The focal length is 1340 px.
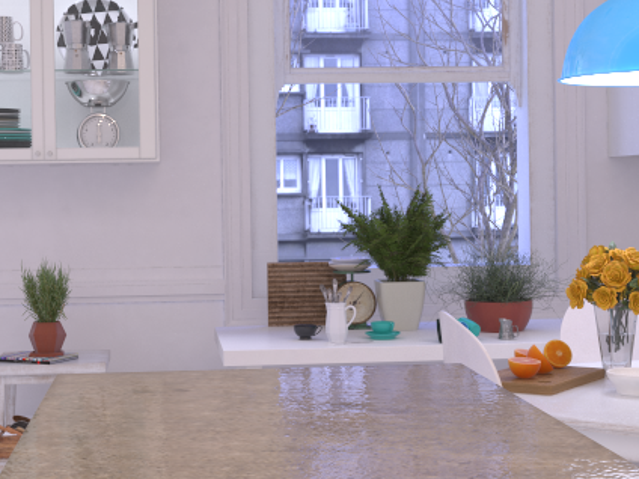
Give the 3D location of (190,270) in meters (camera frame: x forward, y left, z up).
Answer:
(5.22, 0.51, -0.12)

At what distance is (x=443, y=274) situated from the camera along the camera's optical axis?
5385 millimetres

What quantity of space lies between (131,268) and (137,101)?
740 millimetres

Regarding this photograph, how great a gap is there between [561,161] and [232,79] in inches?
53.4

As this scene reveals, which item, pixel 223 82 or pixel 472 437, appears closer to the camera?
pixel 472 437

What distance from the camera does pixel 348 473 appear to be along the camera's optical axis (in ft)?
4.48

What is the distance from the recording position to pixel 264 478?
4.42 ft

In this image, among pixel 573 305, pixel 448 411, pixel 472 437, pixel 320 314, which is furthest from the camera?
pixel 320 314

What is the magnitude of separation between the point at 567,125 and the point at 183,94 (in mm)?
1541

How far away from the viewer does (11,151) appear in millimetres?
4746

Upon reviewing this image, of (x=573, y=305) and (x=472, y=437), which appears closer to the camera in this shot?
(x=472, y=437)

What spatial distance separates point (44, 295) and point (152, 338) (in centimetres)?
69

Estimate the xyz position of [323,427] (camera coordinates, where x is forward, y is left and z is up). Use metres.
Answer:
(1.63, 0.00, -0.23)

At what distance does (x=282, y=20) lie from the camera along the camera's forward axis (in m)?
5.37

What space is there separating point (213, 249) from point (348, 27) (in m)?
1.06

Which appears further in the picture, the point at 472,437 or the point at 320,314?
the point at 320,314

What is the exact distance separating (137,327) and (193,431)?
12.0 ft

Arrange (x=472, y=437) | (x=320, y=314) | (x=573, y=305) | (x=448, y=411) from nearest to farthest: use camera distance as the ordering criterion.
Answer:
(x=472, y=437) → (x=448, y=411) → (x=573, y=305) → (x=320, y=314)

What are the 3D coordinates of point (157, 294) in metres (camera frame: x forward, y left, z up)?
(5.20, 0.63, -0.21)

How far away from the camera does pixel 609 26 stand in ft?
11.3

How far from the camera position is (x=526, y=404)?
1.78 metres

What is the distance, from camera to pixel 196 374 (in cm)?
210

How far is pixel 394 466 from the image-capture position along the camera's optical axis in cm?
140
